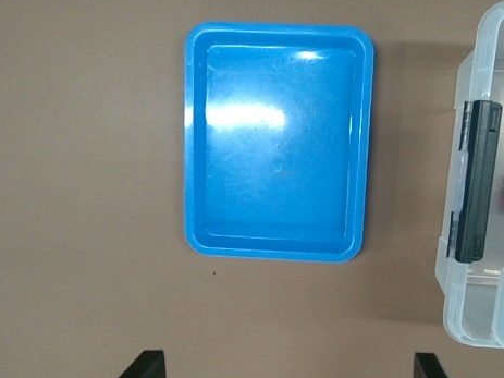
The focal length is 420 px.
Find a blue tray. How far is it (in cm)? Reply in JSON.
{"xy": [277, 94], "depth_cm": 61.9}
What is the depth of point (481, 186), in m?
0.461
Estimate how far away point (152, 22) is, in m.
0.611
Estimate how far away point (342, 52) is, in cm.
60.6
